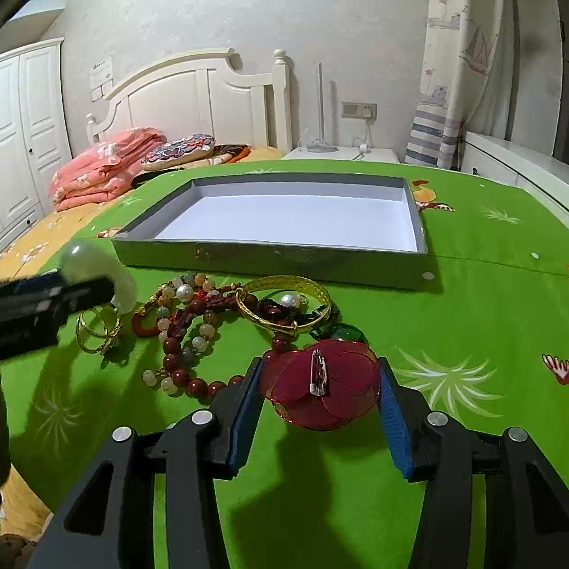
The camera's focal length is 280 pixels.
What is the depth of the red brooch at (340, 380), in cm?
10.8
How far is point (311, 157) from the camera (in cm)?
111.2
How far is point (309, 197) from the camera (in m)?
0.328
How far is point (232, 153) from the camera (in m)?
1.147
